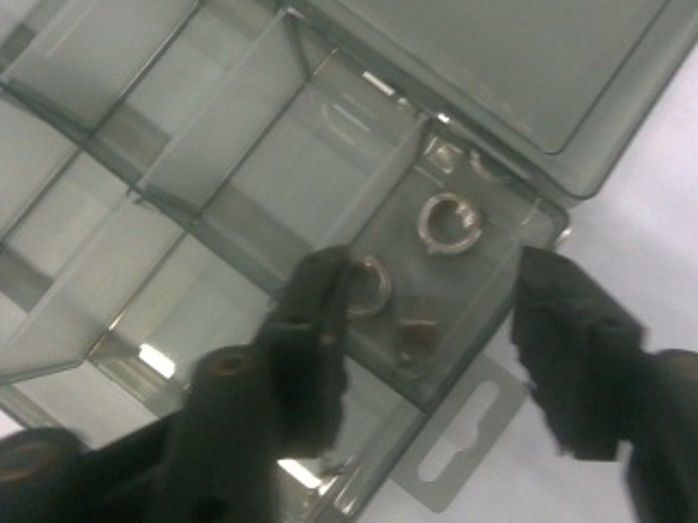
Of point (624,199) and point (341,266), the one nearer the lens is point (341,266).
The z-distance from the camera to point (319,371) is 3.0 in.
Between point (169,317) and point (79,99), the distance is 3.0 in.
The distance from the camera to point (472,86) comes out to 6.4 in.
The distance of point (319,371) from point (306,238) is about 3.7 in.
